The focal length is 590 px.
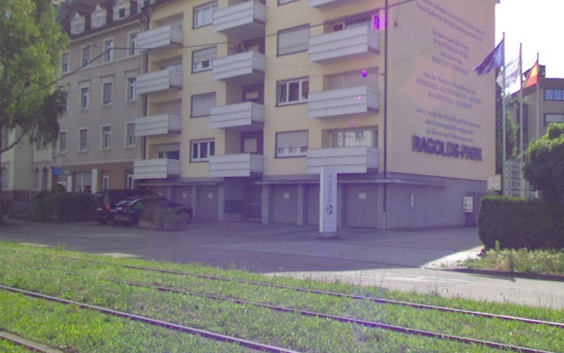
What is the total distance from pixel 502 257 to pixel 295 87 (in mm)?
22429

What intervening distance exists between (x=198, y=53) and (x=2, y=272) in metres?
28.1

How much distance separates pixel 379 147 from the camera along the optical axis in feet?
91.8

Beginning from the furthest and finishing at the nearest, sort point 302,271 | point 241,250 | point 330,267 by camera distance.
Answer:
1. point 241,250
2. point 330,267
3. point 302,271

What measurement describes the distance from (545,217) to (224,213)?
22073mm

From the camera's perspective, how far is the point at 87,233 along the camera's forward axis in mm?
30123

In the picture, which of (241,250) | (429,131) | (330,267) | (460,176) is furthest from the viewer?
(460,176)

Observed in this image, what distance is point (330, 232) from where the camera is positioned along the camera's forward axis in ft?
77.8

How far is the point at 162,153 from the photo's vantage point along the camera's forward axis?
4119 cm

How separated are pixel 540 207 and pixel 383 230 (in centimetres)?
1127

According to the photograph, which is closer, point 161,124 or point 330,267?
point 330,267

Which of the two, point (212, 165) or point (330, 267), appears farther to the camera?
point (212, 165)

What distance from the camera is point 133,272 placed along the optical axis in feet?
38.2

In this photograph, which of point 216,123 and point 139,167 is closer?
point 216,123

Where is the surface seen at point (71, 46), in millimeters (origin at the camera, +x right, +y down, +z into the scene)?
(-16755, -10170, 48673)

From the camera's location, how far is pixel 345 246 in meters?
21.3

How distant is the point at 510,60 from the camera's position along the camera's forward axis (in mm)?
20569

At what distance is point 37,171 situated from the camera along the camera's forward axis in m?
52.2

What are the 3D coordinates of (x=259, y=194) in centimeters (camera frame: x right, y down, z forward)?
(-127, 105, 3567)

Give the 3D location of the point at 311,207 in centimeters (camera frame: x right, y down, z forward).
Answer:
(160, 164, 3119)

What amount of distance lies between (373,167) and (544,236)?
1180cm

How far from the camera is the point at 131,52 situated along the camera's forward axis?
4387cm

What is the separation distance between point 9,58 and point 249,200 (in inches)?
602
